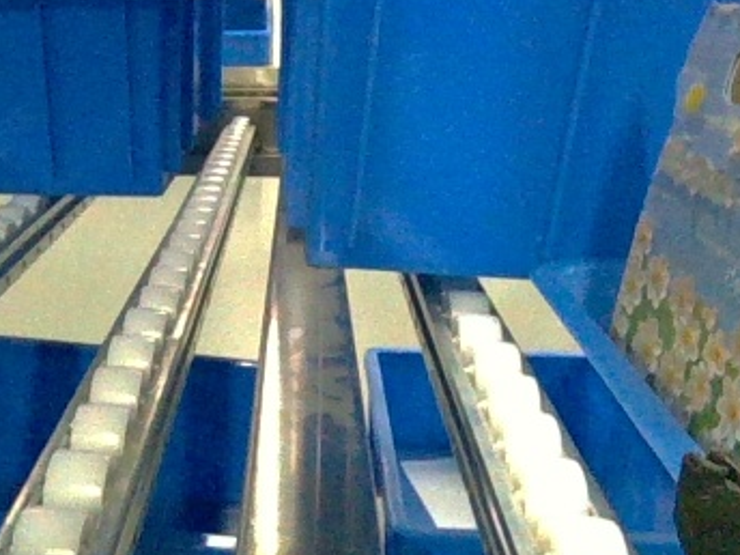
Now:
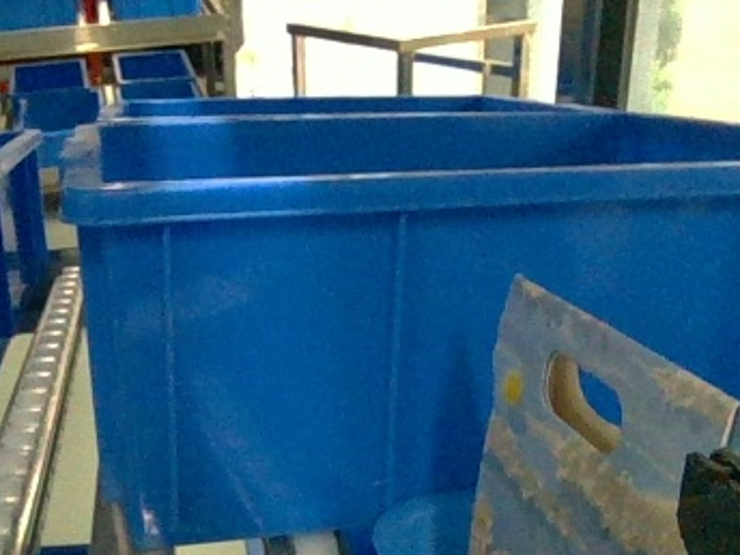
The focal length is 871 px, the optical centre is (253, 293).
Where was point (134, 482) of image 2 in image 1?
[318, 202]
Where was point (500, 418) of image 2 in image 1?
[677, 130]
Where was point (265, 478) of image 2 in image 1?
[436, 216]
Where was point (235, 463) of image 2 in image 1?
[412, 197]
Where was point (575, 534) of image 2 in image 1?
[739, 199]
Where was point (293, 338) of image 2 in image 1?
[482, 82]
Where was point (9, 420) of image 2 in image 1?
[187, 206]
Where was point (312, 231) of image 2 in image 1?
out of view
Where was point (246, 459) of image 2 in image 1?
[422, 194]
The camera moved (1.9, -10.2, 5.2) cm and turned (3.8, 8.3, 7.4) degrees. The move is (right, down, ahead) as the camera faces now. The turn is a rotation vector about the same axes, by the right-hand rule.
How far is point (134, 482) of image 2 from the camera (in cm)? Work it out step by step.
Same point in image 1: (318, 202)
Lens distortion: small
With the camera's turn undone = (318, 202) rotated by (-3.8, -8.3, -7.4) degrees = (183, 261)
Shift in y = 261 - 482 = -221 px
Pixels from centre = 261 - 293 = -32 px
Depth = (focal length * move down - pixels from centre * move ahead) / shift = (871 * (-10.2) - (-32) * 5.2) / (-221) = (-8884.2 - (-166.4)) / (-221) = -8717.8 / (-221) = 39.4 cm
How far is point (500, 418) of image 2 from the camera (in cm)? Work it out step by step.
Same point in image 1: (677, 130)
Lens distortion: small
With the camera's turn undone = (677, 130) rotated by (-3.8, -8.3, -7.4) degrees = (508, 155)
Shift in y = 155 - 418 = -263 px
Pixels from centre = 155 - 293 = -138 px
Depth = (focal length * move down - pixels from centre * move ahead) / shift = (871 * (-10.2) - (-138) * 5.2) / (-263) = (-8884.2 - (-717.6)) / (-263) = -8166.6 / (-263) = 31.1 cm
